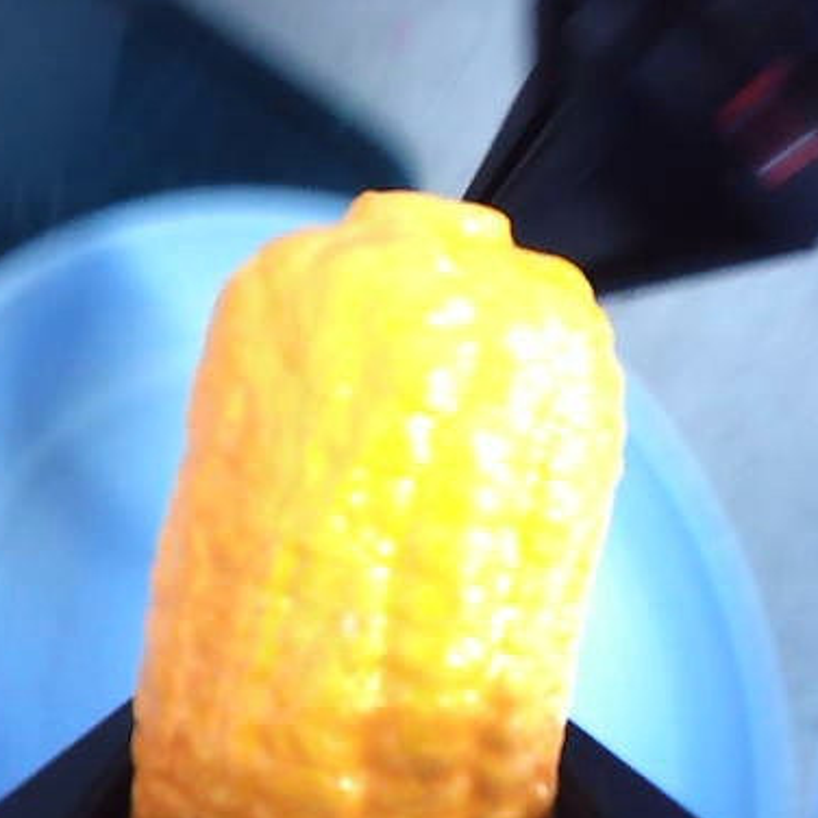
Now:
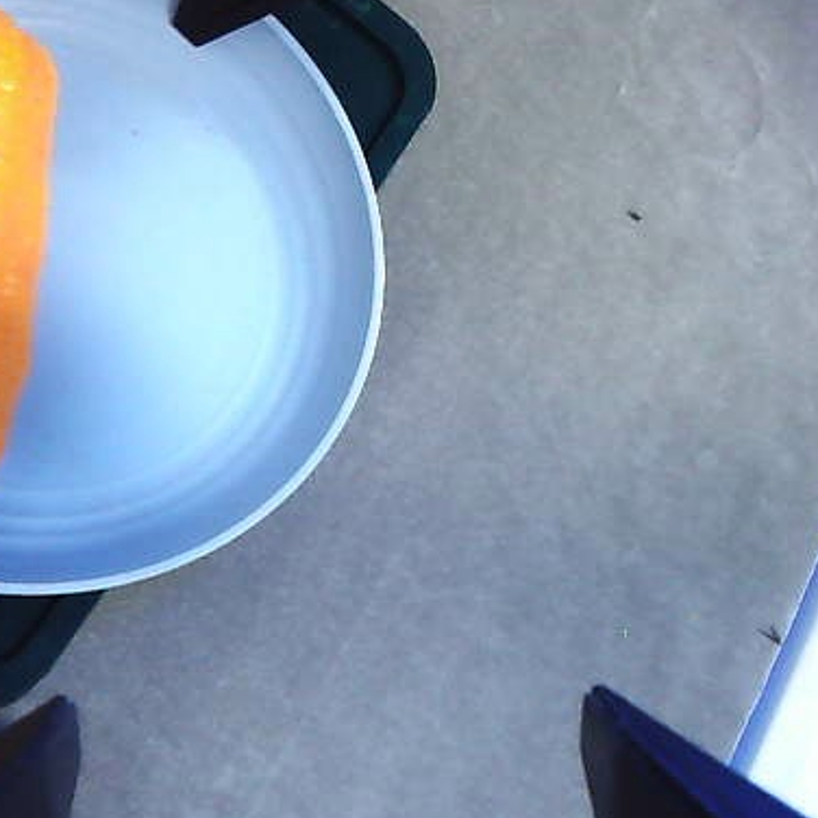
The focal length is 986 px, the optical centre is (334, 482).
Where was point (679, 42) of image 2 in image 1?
hidden
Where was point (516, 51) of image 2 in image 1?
hidden
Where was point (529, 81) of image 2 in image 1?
hidden
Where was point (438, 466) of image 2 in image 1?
hidden
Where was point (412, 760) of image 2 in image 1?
out of view
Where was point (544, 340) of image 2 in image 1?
hidden
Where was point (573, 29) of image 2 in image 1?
hidden
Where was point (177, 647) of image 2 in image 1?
hidden
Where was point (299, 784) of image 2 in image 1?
out of view
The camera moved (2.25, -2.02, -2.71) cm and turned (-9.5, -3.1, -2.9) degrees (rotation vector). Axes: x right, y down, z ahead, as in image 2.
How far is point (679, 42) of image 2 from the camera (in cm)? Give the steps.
Match in image 1: hidden, so can't triangulate
Depth by eye ~ 38.6 cm
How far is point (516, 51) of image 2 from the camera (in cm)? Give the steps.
Match in image 1: hidden, so can't triangulate
Depth by eye ~ 36.7 cm
